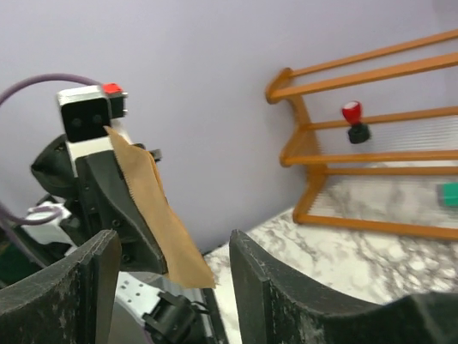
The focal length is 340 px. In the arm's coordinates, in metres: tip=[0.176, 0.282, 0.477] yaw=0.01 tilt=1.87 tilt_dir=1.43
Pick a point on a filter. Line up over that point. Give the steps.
Filter: pixel (158, 214)
Where the gripper would land: below the image
Offset right in the image ~ -0.018 m
Offset up in the image ~ 0.044 m
Image right, in the arm's axes = (cos(yaw), sin(yaw)) = (cos(0.01), sin(0.01)) = (1.000, 0.010)
Image up, in the arm's axes = (-sin(yaw), cos(yaw)) = (-0.010, 1.000)
Move = offset right * image right + offset up * image up = -0.018 * (1.000, 0.010) + 0.044 * (-0.010, 1.000) = (-0.018, 0.044) m
Target = tip + move = (0.176, 0.282) + (-0.018, 0.044) = (0.158, 0.326) m
Length of the move = sqrt((-0.018)**2 + 0.044**2) = 0.048 m
Lined up to begin with (within 0.02 m)? 0.048 >= 0.02, so no
